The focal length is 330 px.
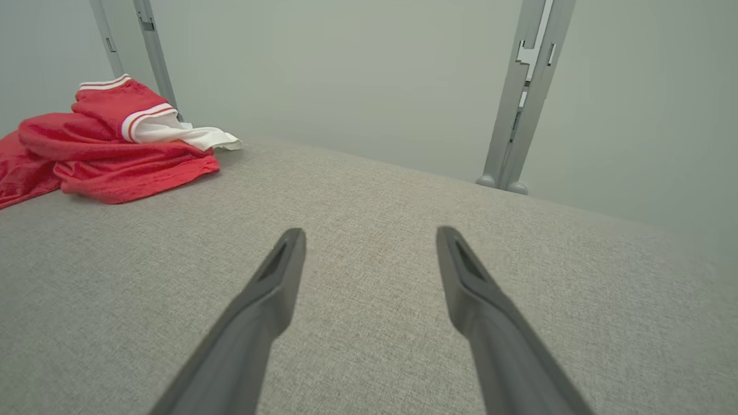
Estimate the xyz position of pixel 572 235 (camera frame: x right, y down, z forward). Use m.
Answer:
(0.192, 0.027, 0.316)

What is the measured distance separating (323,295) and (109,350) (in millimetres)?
139

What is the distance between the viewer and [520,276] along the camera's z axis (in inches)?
10.18

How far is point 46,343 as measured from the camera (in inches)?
8.01

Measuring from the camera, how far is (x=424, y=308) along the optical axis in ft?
0.75

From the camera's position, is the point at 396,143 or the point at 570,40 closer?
the point at 570,40

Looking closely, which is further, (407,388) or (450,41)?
(450,41)

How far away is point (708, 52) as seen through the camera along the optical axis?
0.46 meters

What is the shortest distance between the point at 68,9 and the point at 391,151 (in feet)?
2.71

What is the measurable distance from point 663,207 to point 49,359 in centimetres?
81.4

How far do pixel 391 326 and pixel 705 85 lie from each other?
0.60m

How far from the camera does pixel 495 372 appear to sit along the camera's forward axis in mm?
68

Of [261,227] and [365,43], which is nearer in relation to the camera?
[261,227]

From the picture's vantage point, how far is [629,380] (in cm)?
19.2

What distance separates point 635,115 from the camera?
0.53 m

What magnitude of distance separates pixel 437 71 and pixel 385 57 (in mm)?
108

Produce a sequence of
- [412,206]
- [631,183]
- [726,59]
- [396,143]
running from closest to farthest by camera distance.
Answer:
1. [412,206]
2. [726,59]
3. [631,183]
4. [396,143]

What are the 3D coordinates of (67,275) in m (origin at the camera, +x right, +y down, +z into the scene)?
(-0.240, 0.054, 0.249)

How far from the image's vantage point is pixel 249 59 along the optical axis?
784 mm

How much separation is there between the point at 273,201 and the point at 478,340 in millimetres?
286

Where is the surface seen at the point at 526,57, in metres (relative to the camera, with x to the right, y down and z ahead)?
(0.265, -0.253, 0.559)

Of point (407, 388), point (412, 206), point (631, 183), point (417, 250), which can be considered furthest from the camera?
point (631, 183)

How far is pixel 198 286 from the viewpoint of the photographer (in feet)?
0.78
